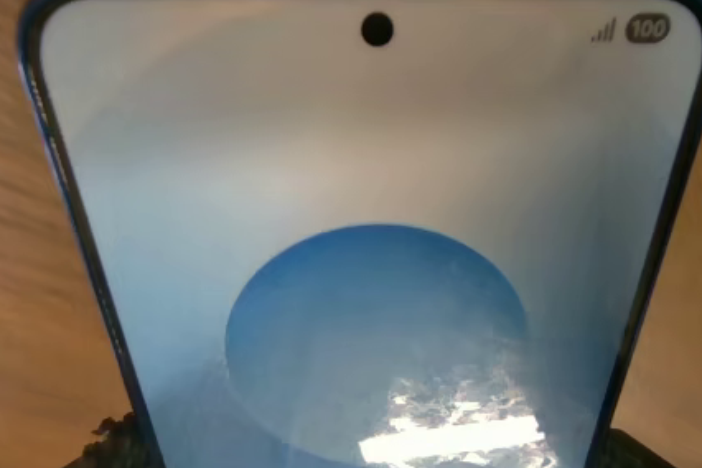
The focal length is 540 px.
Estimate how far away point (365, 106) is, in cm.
6.7
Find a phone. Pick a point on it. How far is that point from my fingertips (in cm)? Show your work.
Where the fingertips would meet: at (382, 455), depth ≈ 9.5 cm
Phone: at (371, 157), depth ≈ 7.0 cm
Forward = object depth − fingertip depth = 7.0 − 9.5 = -2.5 cm
Right of the fingertips ≈ -0.1 cm
Down from the fingertips ≈ -4.8 cm
Straight-line distance = √(forward² + right² + down²) = √((-2.5)² + (-0.1)² + (-4.8)²) = 5.4 cm
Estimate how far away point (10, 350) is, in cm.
14.7
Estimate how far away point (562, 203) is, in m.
0.073
